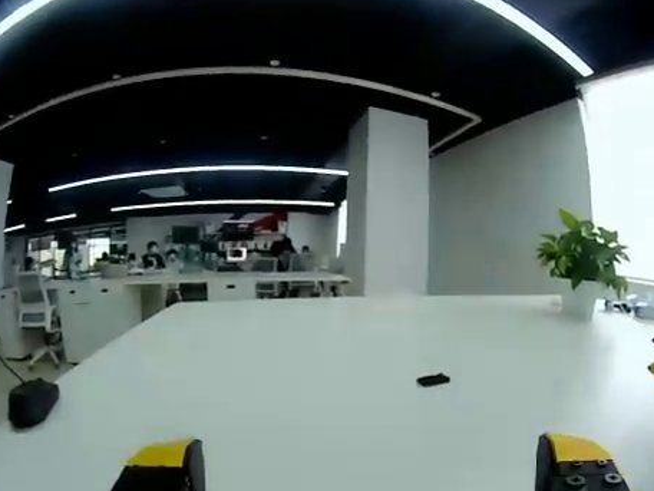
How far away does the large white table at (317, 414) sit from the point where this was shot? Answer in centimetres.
It's roughly 27.5 centimetres from the lens.
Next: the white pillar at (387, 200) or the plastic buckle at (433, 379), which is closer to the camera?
Looks like the plastic buckle.
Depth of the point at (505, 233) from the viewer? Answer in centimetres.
The point at (505, 233) sits about 285.2 centimetres away.
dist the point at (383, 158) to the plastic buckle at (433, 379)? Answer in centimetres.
Around 310.6 centimetres.
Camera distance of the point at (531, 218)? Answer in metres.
It's roughly 2.493 metres from the lens.
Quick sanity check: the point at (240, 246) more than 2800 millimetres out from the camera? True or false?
True.
